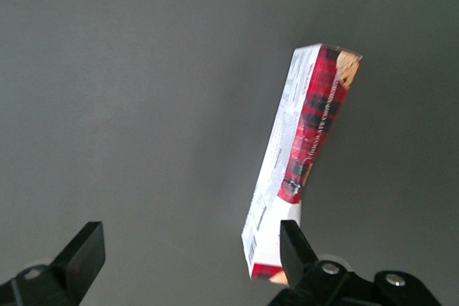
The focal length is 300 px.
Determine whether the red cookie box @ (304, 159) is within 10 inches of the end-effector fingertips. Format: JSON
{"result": true}
